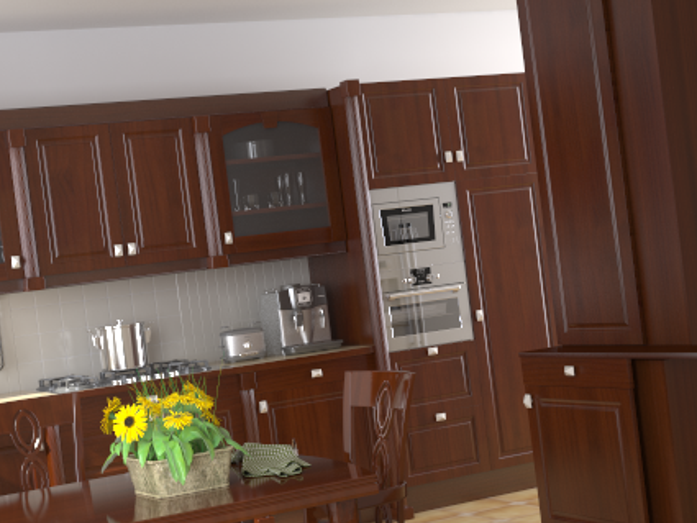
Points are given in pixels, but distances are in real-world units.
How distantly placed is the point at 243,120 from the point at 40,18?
101cm

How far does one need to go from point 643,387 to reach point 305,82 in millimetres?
2953

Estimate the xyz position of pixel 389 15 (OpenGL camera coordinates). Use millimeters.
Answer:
(209, 1267, -7516)

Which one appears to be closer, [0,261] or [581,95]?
[581,95]

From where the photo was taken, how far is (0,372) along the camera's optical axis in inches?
255

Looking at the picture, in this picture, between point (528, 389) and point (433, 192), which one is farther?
point (433, 192)

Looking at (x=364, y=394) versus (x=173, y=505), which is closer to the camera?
(x=173, y=505)

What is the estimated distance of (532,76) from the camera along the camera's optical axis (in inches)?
215

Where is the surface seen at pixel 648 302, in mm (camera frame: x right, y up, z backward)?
(1034, -142, -5049)

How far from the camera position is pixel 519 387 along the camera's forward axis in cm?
707

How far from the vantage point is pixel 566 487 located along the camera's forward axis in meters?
5.27

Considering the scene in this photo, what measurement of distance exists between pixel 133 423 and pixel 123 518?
0.87 ft

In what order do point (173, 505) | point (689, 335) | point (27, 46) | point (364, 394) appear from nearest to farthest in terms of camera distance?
point (173, 505), point (364, 394), point (689, 335), point (27, 46)

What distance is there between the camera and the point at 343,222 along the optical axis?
22.3ft

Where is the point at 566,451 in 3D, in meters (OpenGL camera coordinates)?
(0.78, -0.69, -5.25)

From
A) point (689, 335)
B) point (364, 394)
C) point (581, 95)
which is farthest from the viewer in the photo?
point (581, 95)

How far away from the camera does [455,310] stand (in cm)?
693

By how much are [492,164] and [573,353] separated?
82.7 inches

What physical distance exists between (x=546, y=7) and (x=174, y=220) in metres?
1.99

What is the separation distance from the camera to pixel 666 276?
16.2 feet

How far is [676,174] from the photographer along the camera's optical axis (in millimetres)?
4884

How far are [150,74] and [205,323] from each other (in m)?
1.22

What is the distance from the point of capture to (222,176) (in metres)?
6.54
